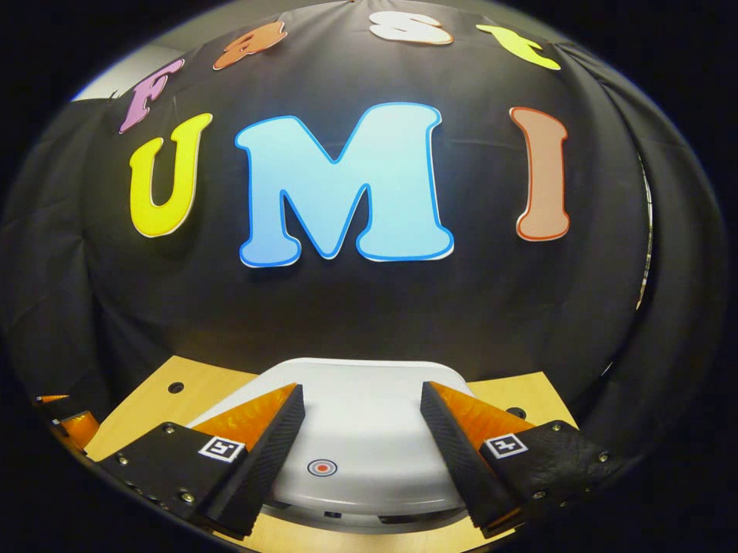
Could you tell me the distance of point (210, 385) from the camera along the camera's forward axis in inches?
20.80

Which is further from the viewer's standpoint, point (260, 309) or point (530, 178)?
point (260, 309)

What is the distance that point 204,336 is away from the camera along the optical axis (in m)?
0.540

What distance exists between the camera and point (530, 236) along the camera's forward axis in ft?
1.256

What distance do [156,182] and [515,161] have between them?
2.356ft

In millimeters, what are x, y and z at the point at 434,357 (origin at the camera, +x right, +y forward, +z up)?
(142, 497, -190)

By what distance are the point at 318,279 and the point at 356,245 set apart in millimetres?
99

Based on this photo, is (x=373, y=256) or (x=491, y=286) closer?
(x=373, y=256)

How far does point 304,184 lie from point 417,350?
1.319 ft

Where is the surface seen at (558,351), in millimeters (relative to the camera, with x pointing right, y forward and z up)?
(505, 498, -203)

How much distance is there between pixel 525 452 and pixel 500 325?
0.474 metres

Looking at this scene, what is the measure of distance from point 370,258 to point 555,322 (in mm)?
464

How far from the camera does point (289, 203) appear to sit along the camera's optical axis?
362 millimetres

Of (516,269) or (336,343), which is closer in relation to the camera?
(516,269)

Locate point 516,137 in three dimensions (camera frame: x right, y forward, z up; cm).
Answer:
(24.7, 30.7, 27.0)

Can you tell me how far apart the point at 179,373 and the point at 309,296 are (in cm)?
57.4

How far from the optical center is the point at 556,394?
448 millimetres

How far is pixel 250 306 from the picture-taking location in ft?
1.549

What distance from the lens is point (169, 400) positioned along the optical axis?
437 mm

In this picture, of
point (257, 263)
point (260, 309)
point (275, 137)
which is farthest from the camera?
point (260, 309)

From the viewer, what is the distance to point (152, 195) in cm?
39.0

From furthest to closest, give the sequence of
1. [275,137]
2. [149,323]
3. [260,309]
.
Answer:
[149,323] → [260,309] → [275,137]

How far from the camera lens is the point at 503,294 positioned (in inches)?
17.26
